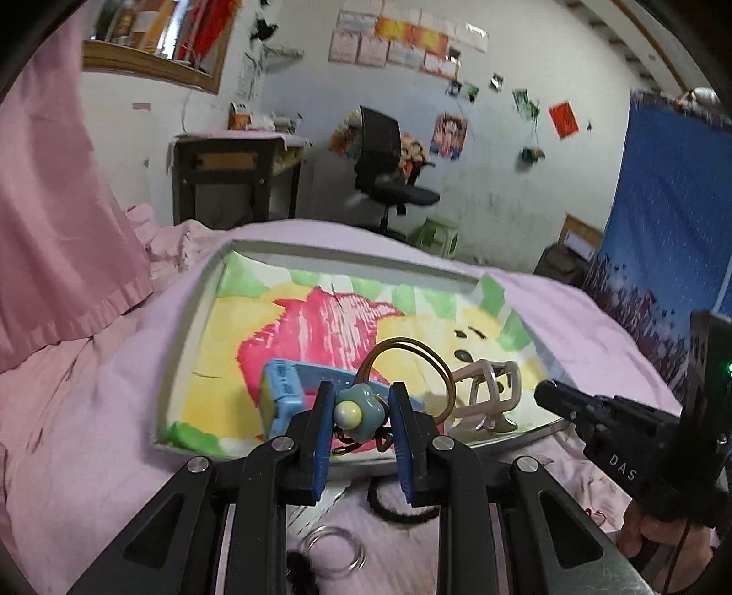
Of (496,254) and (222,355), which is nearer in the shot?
(222,355)

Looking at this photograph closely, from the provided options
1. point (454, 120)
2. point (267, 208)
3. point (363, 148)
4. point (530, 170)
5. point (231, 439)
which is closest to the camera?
point (231, 439)

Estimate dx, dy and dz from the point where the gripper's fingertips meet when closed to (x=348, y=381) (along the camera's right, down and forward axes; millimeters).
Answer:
(-8, 7, 55)

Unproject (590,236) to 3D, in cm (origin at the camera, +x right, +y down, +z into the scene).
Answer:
(136.0, -48.9, 121.1)

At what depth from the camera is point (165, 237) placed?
0.56 meters

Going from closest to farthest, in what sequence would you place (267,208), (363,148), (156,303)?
(156,303), (267,208), (363,148)

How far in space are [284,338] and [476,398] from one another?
6.80 inches

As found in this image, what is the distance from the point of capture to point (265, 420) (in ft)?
0.48

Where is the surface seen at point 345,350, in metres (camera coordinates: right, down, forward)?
(-0.014, 0.026, 0.237)

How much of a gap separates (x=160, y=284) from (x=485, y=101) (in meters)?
2.39

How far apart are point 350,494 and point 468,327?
0.811 ft

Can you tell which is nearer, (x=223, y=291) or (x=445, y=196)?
(x=223, y=291)

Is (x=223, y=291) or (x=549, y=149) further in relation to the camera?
(x=549, y=149)

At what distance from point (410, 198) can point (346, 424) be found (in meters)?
1.62

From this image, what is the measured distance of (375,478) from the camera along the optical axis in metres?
0.15

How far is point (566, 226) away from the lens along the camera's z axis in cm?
139.5

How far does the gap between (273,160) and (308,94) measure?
1255 millimetres

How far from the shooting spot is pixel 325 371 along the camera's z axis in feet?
0.60

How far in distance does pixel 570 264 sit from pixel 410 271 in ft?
4.66

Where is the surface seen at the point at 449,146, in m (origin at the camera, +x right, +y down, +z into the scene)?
(0.671, -1.317, 1.784)

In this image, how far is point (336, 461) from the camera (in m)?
0.12

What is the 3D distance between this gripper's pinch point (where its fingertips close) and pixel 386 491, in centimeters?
7.0

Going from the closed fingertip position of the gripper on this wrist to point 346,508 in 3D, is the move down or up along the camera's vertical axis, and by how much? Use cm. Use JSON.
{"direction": "down", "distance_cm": 7.1}

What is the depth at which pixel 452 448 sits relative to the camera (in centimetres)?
7.2

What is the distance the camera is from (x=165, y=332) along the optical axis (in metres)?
0.20

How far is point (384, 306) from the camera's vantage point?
0.31 meters

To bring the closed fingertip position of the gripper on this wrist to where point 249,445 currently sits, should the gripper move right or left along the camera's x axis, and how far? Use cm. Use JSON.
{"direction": "left", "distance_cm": 6.7}
